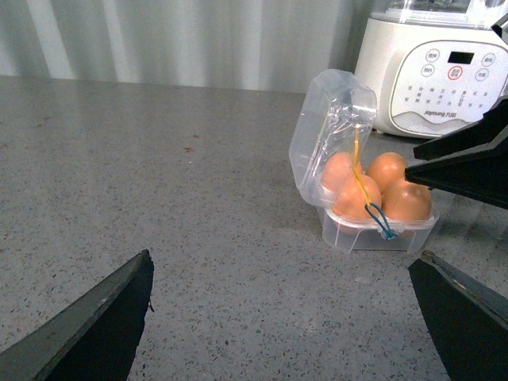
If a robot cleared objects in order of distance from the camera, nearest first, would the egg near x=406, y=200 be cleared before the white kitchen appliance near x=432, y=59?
yes
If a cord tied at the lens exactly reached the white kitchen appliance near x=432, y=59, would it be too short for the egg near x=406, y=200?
no
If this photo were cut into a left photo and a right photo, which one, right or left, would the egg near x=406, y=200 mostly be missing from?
left
